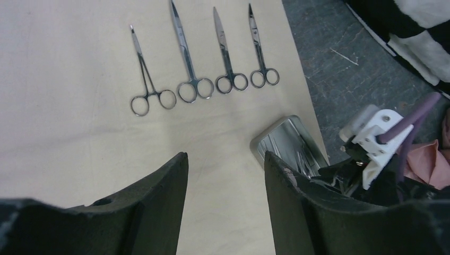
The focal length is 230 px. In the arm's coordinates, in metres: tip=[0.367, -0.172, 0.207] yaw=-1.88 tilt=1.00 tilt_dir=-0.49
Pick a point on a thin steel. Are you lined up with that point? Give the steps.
Thin steel: pixel (230, 76)
Going straight down, the gripper lands at: (190, 152)
Error right in the image ≈ 0.060 m
Error up in the image ≈ 0.118 m
Image right, in the arm's axes = (cos(yaw), sin(yaw)) = (cos(-1.88), sin(-1.88)) = (-0.304, -0.953)
Image up, in the arm's axes = (-sin(yaw), cos(yaw)) = (0.953, -0.304)
Move = error right × image right + error up × image up = 0.060 × (-0.304, -0.953) + 0.118 × (0.953, -0.304) = (0.094, -0.093) m
Target = tip + move = (0.367, -0.172) + (0.094, -0.093) = (0.461, -0.265) m
Distance to move = √(0.094² + (-0.093)²) = 0.132 m
Lined up (within 0.02 m)? 0.132 ≥ 0.02, so no
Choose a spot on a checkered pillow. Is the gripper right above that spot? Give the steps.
Checkered pillow: pixel (407, 24)
Going straight down, the gripper lands at: (190, 152)
Error right in the image ≈ 0.343 m
Error up in the image ≈ 0.209 m
Image right, in the arm's axes = (cos(yaw), sin(yaw)) = (cos(-1.88), sin(-1.88)) = (-0.304, -0.953)
Image up, in the arm's axes = (-sin(yaw), cos(yaw)) = (0.953, -0.304)
Move = error right × image right + error up × image up = 0.343 × (-0.304, -0.953) + 0.209 × (0.953, -0.304) = (0.095, -0.390) m
Target = tip + move = (0.367, -0.172) + (0.095, -0.390) = (0.462, -0.562) m
Distance to move = √(0.095² + (-0.390)²) = 0.401 m
Lined up (within 0.02 m)? 0.401 ≥ 0.02, so no
